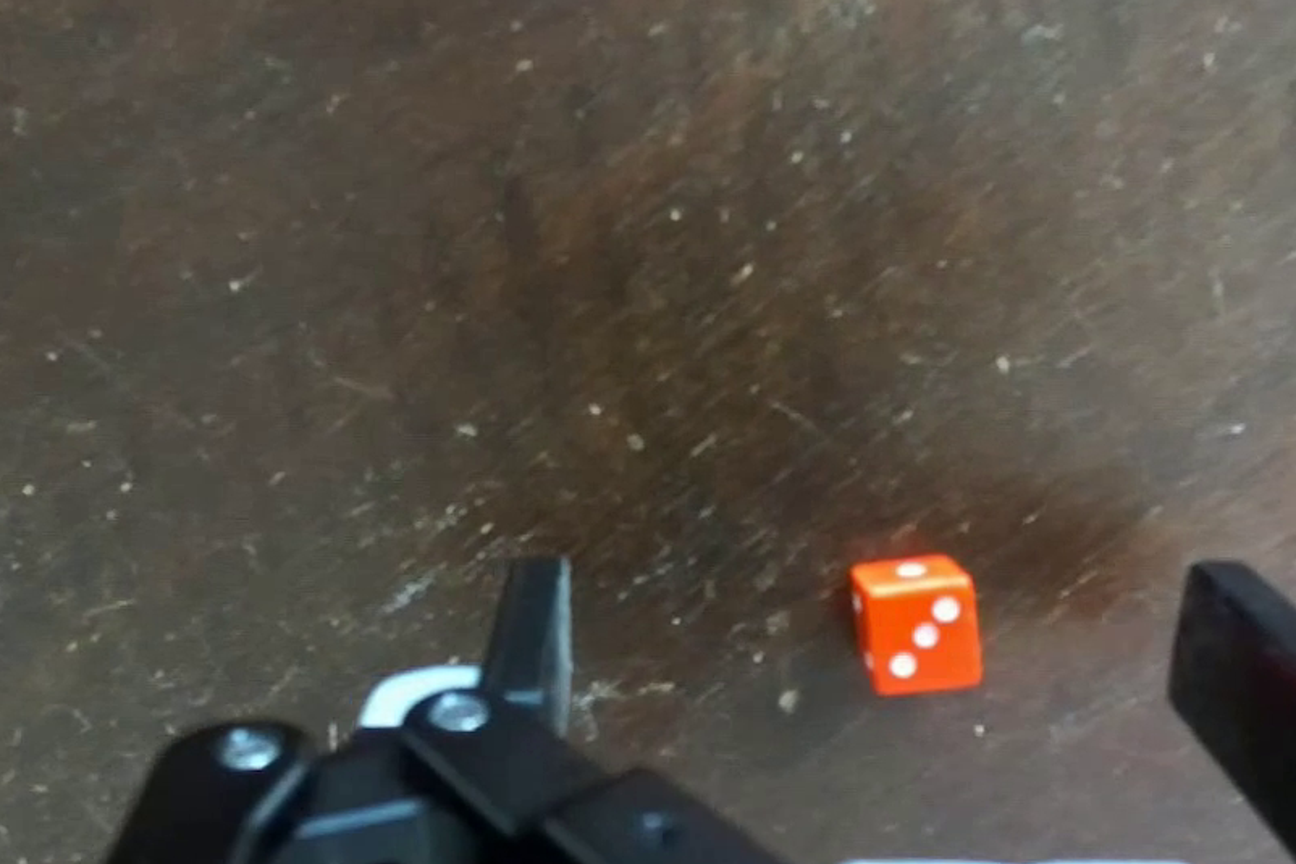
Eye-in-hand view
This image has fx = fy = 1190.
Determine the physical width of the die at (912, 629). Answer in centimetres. 1.7 cm
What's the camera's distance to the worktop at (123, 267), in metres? About 0.173 m.
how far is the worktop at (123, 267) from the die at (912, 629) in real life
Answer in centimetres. It comes to 12.5 cm.
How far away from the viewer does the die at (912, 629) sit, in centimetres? The camera is 16.6 cm from the die at (912, 629).
